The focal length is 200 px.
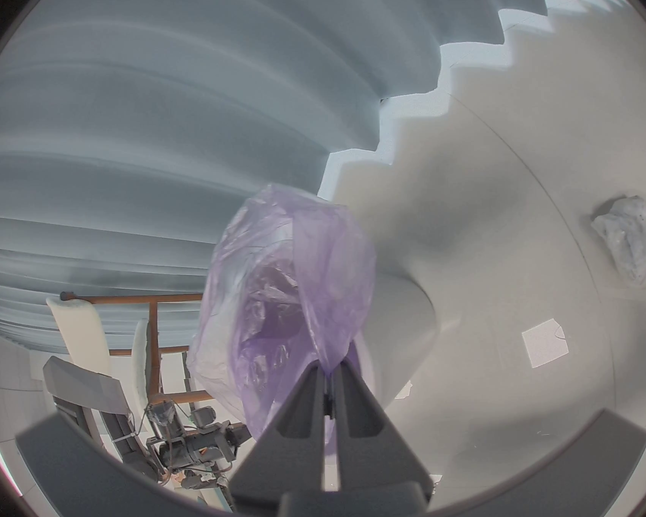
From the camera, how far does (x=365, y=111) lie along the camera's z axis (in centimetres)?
31.6

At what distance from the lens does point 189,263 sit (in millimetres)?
584

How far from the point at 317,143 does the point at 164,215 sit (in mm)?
412

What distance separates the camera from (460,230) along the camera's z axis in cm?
27.5

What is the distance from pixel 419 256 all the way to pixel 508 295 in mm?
159

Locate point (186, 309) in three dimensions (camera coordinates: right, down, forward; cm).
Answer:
(-77.7, 28.3, 98.1)

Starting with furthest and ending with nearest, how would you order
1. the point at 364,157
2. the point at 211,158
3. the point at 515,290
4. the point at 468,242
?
the point at 364,157, the point at 211,158, the point at 468,242, the point at 515,290

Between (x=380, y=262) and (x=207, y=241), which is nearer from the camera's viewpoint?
(x=380, y=262)

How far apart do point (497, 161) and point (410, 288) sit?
25.4cm

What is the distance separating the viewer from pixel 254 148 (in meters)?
0.37

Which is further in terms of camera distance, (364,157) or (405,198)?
(364,157)

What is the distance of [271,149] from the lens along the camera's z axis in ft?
1.28

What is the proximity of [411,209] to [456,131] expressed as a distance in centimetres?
16.8

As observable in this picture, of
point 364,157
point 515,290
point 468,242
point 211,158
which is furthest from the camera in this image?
point 364,157

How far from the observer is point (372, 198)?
1.310 feet

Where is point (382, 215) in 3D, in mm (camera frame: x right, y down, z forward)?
(119, -87, 383)

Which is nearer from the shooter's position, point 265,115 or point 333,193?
point 265,115

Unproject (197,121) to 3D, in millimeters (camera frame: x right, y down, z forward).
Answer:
(-231, -248, 282)

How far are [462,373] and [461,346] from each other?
0.149 ft

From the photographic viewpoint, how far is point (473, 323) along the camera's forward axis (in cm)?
24.7

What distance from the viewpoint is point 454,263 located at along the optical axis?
0.919 ft

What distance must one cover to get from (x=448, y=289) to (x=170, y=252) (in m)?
0.72

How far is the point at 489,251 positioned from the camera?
0.24 m
